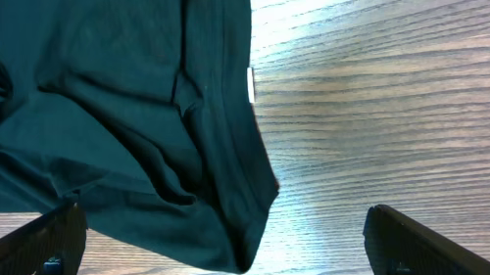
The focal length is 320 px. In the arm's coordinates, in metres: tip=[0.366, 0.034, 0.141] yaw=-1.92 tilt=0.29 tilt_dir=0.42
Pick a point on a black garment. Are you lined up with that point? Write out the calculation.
Black garment: at (80, 82)
Spot straight below the gripper: (266, 108)
Error right in the image ~ -0.151 m
Error up in the image ~ 0.014 m
Image right, in the arm's axes = (cos(yaw), sin(yaw)) = (cos(-1.92), sin(-1.92)) = (-0.342, -0.940)
Image up, in the arm's axes = (-sin(yaw), cos(yaw)) = (0.940, -0.342)
Move = error right * image right + error up * image up = -0.151 * (-0.342, -0.940) + 0.014 * (0.940, -0.342) = (0.065, 0.137) m
Target = tip + move = (0.366, 0.034) + (0.065, 0.137) = (0.431, 0.171) m
Distance to move = sqrt(0.065**2 + 0.137**2) = 0.152 m
Lined up (within 0.02 m)? 0.152 >= 0.02, so no
